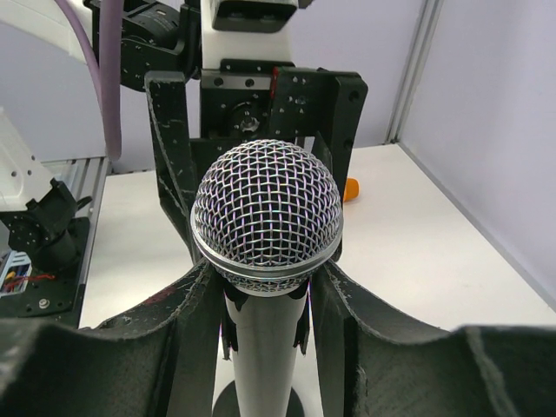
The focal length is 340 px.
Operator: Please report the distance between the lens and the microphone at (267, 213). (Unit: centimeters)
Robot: 10.1
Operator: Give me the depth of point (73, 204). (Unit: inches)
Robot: 20.0
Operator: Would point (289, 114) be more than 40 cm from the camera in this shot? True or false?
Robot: False.
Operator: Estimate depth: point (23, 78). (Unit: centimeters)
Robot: 63.9
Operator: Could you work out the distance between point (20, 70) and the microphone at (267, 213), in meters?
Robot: 0.761
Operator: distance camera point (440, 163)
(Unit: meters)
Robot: 0.779
